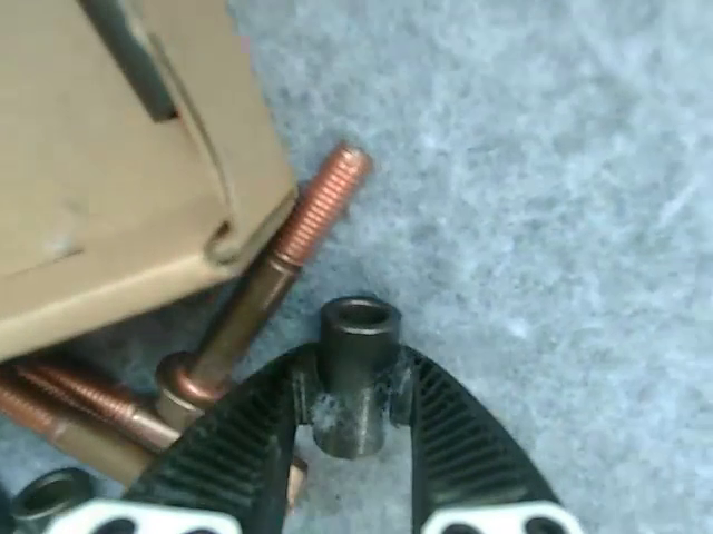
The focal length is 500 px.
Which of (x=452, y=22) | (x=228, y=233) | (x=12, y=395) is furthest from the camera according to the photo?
(x=12, y=395)

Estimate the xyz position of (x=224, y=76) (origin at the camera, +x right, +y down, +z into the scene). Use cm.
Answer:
(-2.2, -3.0, 7.8)

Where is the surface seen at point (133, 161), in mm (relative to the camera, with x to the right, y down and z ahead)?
(-50, -22, 107)

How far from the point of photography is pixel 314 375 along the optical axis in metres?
0.110

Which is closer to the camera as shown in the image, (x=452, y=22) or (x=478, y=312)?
(x=452, y=22)

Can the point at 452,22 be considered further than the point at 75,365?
No

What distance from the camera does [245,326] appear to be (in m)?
0.111

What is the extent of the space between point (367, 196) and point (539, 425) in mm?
73

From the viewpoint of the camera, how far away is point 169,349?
0.124 meters

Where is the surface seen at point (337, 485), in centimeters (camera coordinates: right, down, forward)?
(-0.9, 5.9, 13.7)

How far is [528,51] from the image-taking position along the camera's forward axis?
96 mm

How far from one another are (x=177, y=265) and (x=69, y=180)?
0.066 meters

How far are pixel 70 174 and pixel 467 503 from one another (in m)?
0.102

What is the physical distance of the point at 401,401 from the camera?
0.108 m

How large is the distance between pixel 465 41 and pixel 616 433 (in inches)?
3.96

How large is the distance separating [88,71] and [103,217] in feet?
0.099

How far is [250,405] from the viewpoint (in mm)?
99

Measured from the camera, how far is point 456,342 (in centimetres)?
11.9

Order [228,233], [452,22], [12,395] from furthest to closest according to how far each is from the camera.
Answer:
[12,395], [452,22], [228,233]

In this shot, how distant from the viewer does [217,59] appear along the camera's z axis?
0.253 feet

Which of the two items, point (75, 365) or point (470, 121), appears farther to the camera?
point (75, 365)

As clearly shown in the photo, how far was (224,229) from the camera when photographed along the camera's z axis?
0.066 metres

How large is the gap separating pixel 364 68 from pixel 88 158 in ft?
0.201
